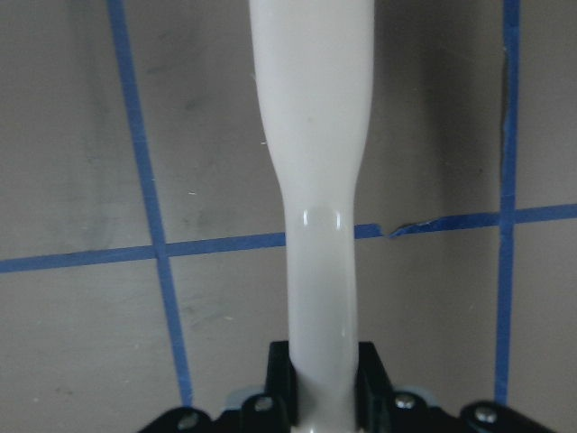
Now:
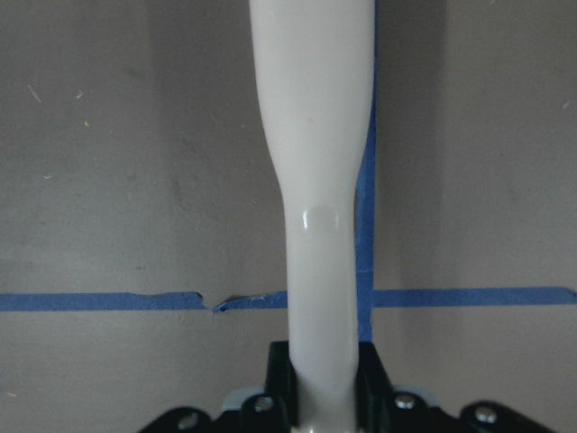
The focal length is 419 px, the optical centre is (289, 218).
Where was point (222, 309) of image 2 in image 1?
[397, 235]
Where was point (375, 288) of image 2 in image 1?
[517, 207]
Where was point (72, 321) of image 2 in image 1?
[278, 255]
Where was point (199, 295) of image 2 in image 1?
[378, 225]
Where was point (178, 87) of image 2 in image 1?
hidden
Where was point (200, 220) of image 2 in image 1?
[379, 166]
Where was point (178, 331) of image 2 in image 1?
[360, 256]
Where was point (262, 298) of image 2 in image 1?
[428, 223]
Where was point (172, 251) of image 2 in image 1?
[357, 192]
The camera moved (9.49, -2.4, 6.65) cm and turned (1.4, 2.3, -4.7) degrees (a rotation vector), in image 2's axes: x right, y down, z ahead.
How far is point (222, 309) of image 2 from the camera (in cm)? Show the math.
Match in image 1: (397, 235)
Lens distortion: small
Corrected for the turn = (397, 235) rotated by (-1.4, -2.3, 4.7) degrees = (377, 253)
Shift in x = 377 - 222 = 155 px
Pixels from centre = 377 - 289 = 88 px
Depth = (focal length · move right - pixels from centre · move ahead) / shift = (419 · 9.49 - 88 · 6.65) / 155 = (3976.31 - 585.2) / 155 = 3391.11 / 155 = 21.9 cm
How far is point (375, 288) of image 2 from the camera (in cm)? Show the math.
Match in image 1: (517, 207)
Lens distortion: small
Corrected for the turn = (517, 207) rotated by (-1.4, -2.3, 4.7) degrees = (495, 235)
Shift in x = 495 - 375 = 120 px
Pixels from centre = 495 - 289 = 206 px
Depth = (focal length · move right - pixels from centre · move ahead) / shift = (419 · 9.49 - 206 · 6.65) / 120 = (3976.31 - 1369.9) / 120 = 2606.41 / 120 = 21.7 cm
